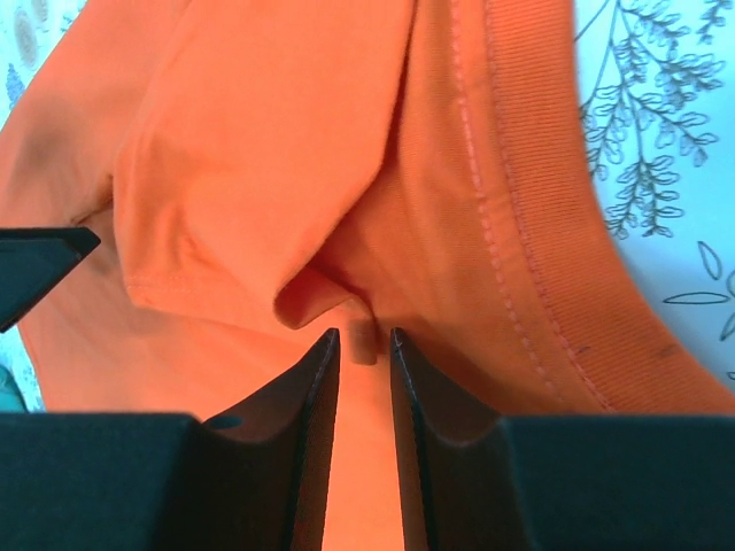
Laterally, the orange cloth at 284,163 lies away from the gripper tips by 2.8 cm to the left.
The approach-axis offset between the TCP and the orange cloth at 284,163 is 5.1 cm.
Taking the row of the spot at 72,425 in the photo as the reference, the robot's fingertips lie above it.
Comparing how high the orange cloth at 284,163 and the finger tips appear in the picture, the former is higher.
